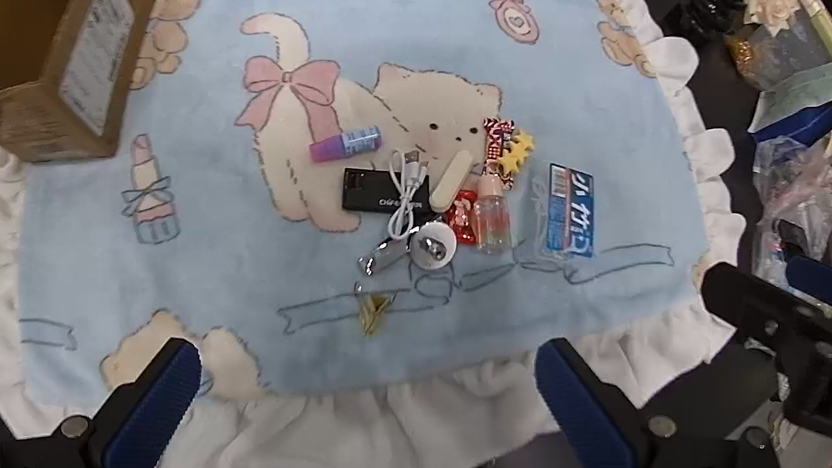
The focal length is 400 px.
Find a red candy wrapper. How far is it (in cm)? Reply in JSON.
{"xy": [458, 218], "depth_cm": 30.3}
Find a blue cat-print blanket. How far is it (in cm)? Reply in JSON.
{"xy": [212, 230], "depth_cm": 29.1}
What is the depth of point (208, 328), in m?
0.274
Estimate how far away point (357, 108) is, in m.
0.330
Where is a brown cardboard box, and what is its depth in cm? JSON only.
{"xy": [49, 65], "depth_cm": 17.5}
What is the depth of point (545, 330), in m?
0.297
